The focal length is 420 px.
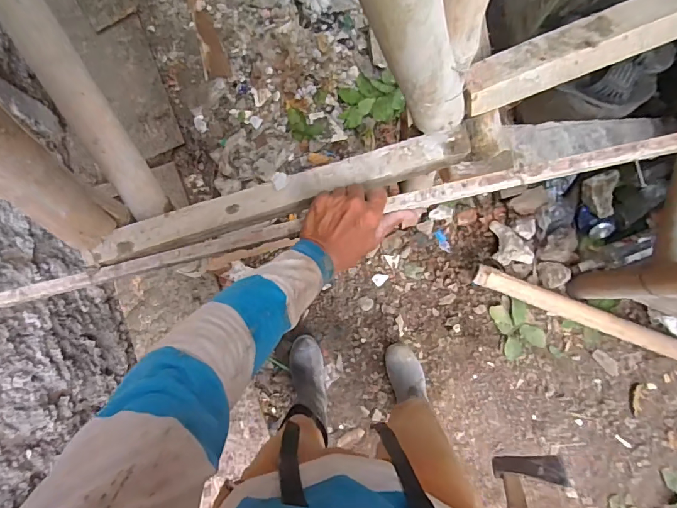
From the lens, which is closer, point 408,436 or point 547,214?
point 408,436

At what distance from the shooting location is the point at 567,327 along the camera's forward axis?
4.326ft

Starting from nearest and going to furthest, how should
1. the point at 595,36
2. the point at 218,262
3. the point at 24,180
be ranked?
1. the point at 24,180
2. the point at 595,36
3. the point at 218,262

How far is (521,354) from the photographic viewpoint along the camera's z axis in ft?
4.297

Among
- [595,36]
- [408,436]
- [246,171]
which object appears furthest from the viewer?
[246,171]

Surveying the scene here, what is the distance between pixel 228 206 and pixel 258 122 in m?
0.925

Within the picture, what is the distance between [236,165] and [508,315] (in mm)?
981

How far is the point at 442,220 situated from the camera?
1.334 meters

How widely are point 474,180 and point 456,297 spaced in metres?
0.854

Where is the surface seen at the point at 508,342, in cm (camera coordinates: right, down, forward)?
(51.0, 26.9, 131.0)

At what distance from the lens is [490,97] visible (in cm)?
50.1

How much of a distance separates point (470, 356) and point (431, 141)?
92.2cm

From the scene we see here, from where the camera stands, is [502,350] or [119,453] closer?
[119,453]

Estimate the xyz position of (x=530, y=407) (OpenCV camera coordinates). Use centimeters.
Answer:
(56.7, 45.6, 129.4)

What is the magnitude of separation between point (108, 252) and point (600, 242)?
1.299m

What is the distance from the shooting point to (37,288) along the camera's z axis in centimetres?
54.0

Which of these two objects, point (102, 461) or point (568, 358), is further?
point (568, 358)

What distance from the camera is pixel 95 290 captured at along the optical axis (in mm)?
1182

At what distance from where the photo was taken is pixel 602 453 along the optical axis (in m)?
1.285

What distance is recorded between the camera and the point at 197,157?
1.379 m

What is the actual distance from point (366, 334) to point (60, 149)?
1.098 metres

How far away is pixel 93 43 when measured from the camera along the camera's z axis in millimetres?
1329

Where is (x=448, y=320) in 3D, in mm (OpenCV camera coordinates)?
(334, 206, 1316)
